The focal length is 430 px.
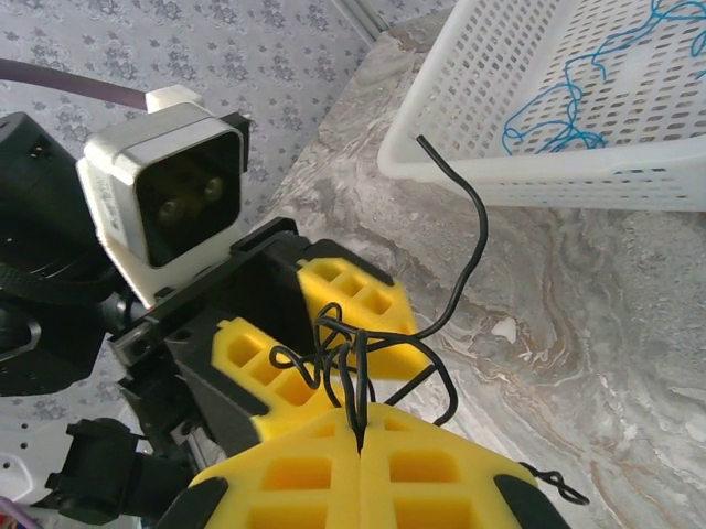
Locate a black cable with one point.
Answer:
(483,226)

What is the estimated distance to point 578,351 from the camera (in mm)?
283

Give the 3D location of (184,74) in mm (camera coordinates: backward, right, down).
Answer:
(-676, -268, -302)

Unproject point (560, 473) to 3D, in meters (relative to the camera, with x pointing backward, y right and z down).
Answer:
(-0.255, 0.123, 0.125)

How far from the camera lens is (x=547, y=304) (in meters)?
0.31

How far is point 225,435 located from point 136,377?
0.148ft

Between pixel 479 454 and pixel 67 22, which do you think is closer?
pixel 479 454

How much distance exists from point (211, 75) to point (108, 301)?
60.0 centimetres

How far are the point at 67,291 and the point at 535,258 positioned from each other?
309 millimetres

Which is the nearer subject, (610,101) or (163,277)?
(163,277)

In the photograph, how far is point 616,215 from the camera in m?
0.31

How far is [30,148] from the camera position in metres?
0.17

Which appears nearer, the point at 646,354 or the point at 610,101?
the point at 646,354

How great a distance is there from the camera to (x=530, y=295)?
1.070ft

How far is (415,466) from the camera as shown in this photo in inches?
2.84

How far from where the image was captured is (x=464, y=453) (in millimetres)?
70

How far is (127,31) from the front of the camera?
621mm

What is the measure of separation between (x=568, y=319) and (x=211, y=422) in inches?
9.83
